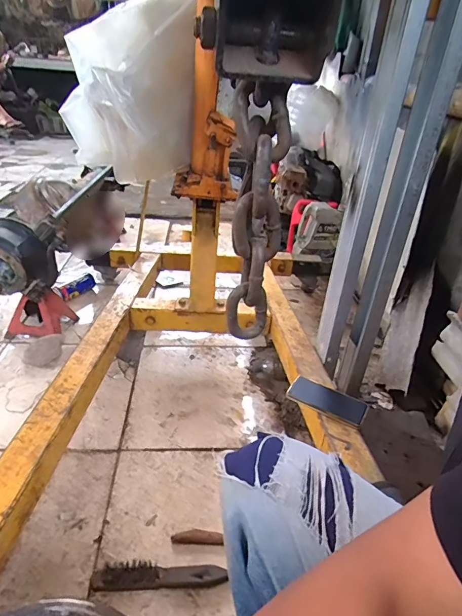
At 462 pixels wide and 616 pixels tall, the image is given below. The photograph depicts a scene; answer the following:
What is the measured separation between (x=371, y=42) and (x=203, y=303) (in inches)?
45.21

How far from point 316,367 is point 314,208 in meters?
0.888

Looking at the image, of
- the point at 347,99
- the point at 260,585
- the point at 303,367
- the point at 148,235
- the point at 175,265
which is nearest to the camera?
the point at 260,585

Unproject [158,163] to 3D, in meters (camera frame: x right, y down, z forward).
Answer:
(-0.168, -0.333, 0.921)

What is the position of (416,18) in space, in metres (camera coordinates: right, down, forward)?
(0.281, -0.438, 0.604)

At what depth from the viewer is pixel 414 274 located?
1.252m

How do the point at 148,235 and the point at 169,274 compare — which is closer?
the point at 169,274

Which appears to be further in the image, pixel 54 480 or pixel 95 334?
pixel 95 334

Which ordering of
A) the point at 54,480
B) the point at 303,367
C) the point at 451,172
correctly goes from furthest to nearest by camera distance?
the point at 451,172 → the point at 303,367 → the point at 54,480

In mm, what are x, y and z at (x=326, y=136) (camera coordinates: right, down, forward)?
(470, -847, 1964)

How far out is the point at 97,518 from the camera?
78.6cm

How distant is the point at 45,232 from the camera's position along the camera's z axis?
93.0 centimetres

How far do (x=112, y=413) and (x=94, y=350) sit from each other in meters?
0.177

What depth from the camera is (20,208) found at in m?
1.218

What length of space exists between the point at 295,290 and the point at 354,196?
32.95 inches

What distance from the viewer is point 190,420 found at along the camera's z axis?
1.023 metres

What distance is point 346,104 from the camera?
173.5 centimetres

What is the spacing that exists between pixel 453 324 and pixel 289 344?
0.380 m

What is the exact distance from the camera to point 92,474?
0.869 m

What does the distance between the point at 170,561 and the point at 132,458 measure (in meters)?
0.249

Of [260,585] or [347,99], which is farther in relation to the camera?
[347,99]

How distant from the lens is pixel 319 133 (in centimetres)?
195.0

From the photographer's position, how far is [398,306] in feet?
4.226
